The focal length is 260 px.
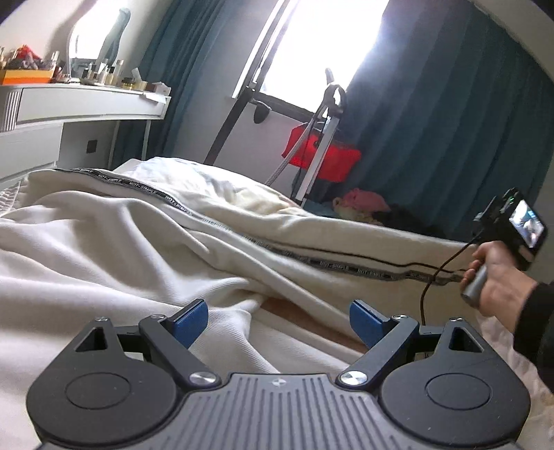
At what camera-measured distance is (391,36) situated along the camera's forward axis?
42.91 inches

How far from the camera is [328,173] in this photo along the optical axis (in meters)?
1.185

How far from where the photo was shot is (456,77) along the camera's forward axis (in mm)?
1101

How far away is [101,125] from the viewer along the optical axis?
50.27 inches

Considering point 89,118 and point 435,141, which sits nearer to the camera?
point 89,118

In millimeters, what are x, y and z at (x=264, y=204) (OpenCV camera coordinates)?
(-27, -71, 490)

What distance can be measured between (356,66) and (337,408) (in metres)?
1.761

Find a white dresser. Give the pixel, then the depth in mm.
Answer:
(83, 110), 758 mm

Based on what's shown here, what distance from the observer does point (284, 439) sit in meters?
0.041

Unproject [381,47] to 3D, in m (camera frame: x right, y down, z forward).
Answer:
(0.618, -1.163, 1.136)

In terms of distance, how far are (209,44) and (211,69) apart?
0.185 meters

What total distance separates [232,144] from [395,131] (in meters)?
1.022

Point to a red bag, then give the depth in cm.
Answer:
(340, 162), 115.0 cm

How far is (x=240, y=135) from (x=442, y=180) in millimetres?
1339

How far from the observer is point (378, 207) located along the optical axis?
1.372m

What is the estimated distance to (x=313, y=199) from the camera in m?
1.474

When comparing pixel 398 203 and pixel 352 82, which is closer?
pixel 352 82

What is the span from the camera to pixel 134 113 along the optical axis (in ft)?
3.624

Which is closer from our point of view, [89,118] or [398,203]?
[89,118]

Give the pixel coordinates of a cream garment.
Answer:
(145, 235)
